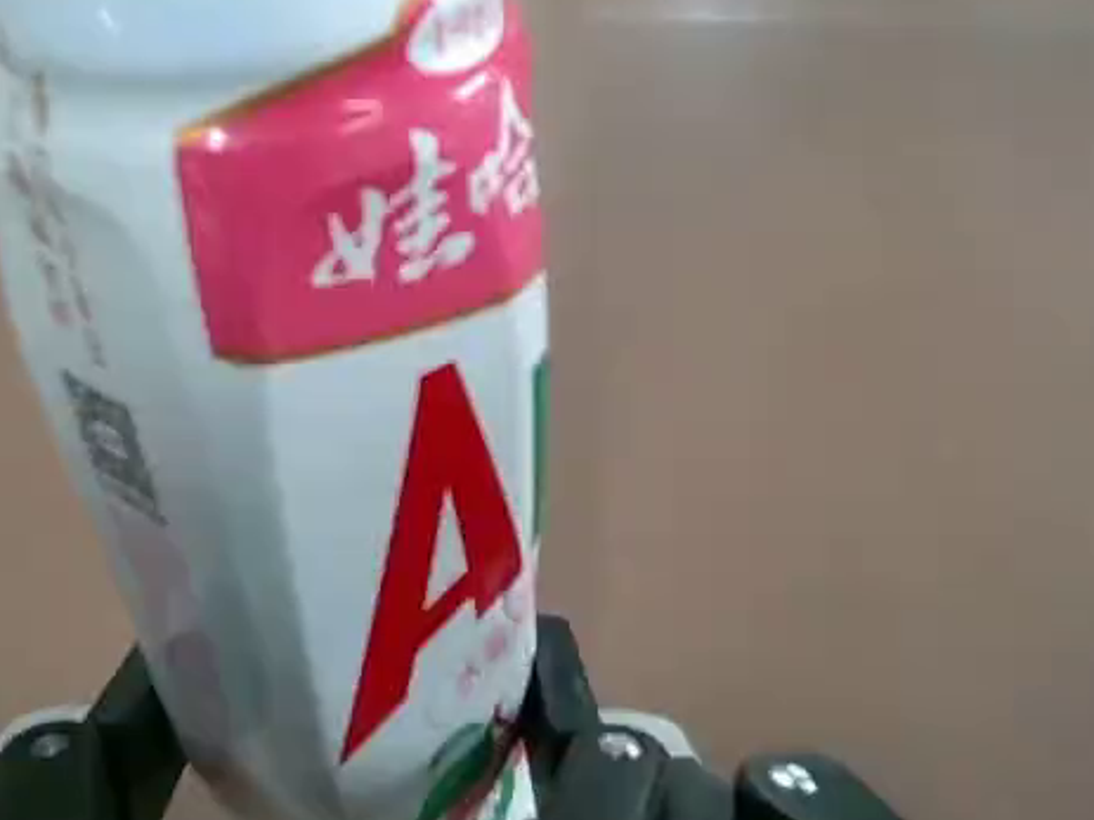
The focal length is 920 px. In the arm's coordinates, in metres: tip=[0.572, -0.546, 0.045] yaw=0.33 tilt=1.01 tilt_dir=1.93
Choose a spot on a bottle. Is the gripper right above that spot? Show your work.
Bottle: at (258, 138)
Spot straight below the gripper: (386, 782)
Error right in the picture ≈ 0.005 m (as if seen from straight overhead; perspective puts the point's pixel left of the landing spot)
Error up in the picture ≈ -0.031 m (as if seen from straight overhead; perspective puts the point's pixel above the landing spot)
Picture right, in the arm's axes = (cos(yaw), sin(yaw)) = (cos(0.33), sin(0.33)) = (0.946, 0.324)
Picture up, in the arm's axes = (-sin(yaw), cos(yaw)) = (-0.324, 0.946)
Move = error right × picture right + error up × picture up = 0.005 × (0.946, 0.324) + (-0.031) × (-0.324, 0.946) = (0.015, -0.028) m
Goal = tip + move = (0.572, -0.546) + (0.015, -0.028) = (0.587, -0.574) m
Length of the move = √(0.015² + (-0.028)²) = 0.032 m
Lined up (within 0.02 m)? 0.032 ≥ 0.02, so no
